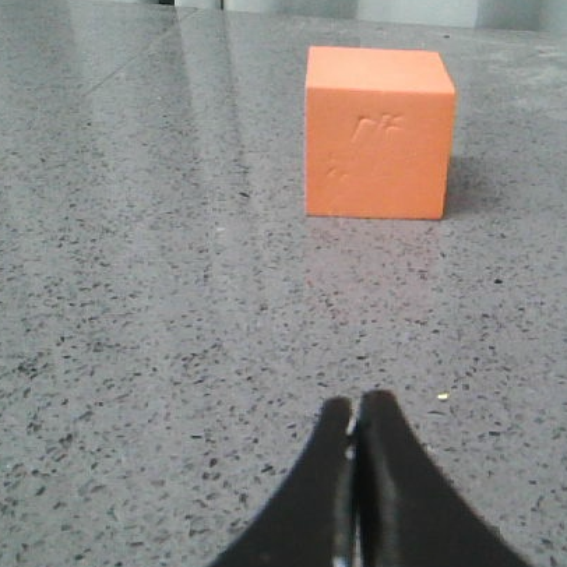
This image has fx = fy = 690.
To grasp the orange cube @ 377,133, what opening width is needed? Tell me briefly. Looks like 2.4 inches.
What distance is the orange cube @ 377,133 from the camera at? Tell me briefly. Approximately 11.2 inches.
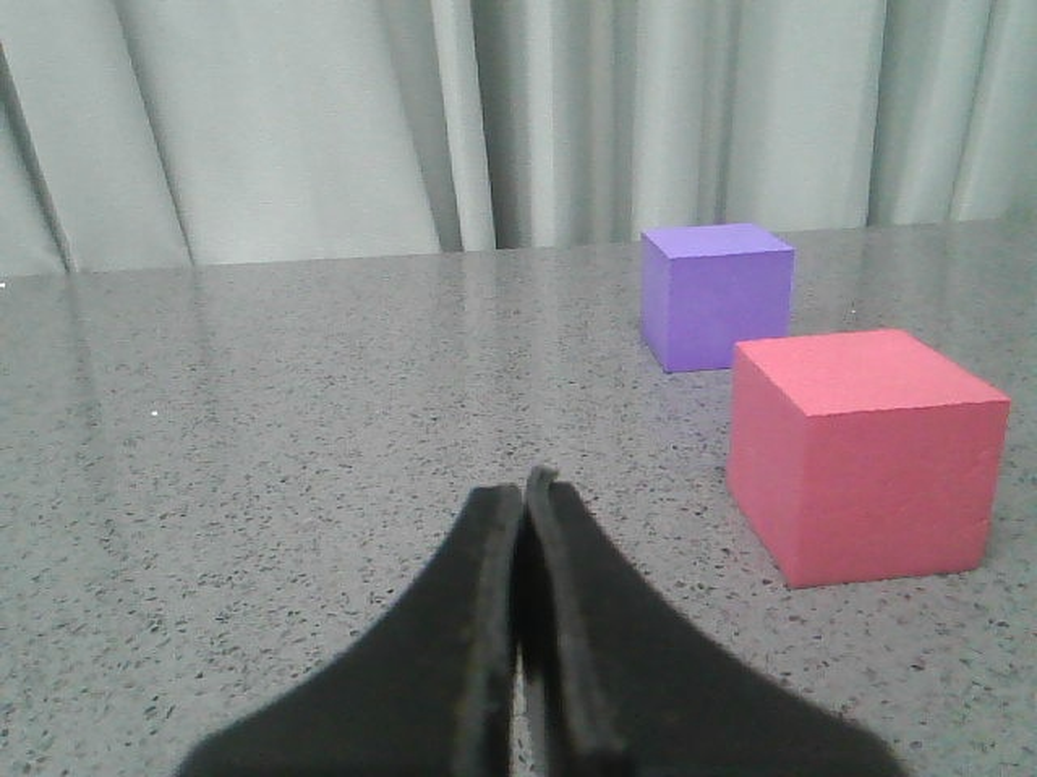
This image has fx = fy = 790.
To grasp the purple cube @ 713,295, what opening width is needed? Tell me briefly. Looks like 3.0 inches.
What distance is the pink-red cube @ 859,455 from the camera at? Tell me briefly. Approximately 8.9 inches.
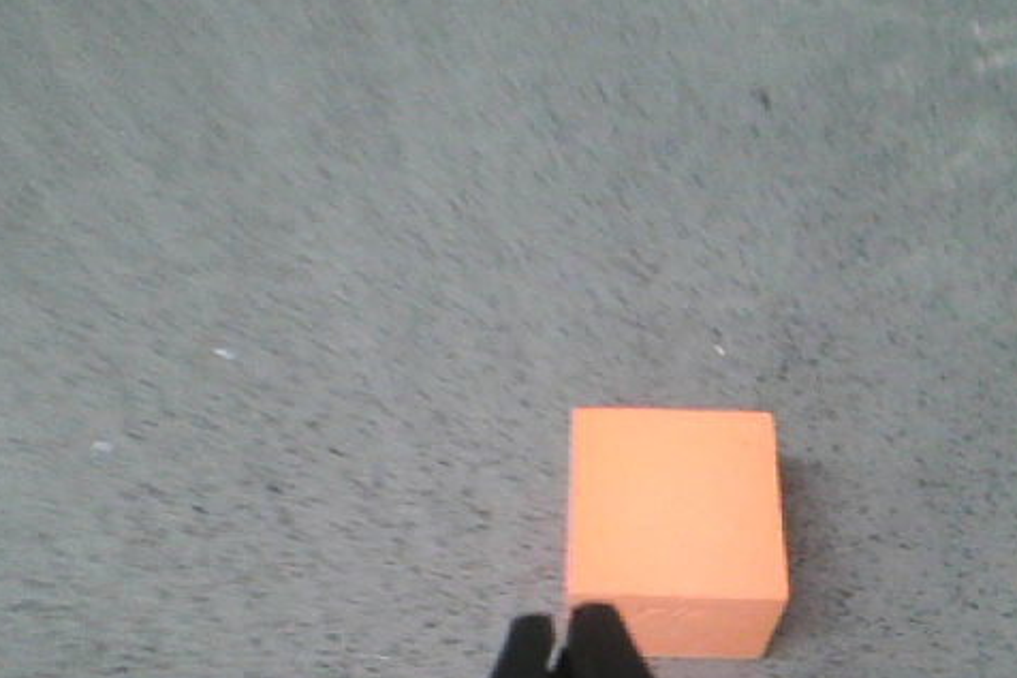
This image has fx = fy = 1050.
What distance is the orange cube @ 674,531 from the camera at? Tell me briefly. Approximately 11.8 inches.
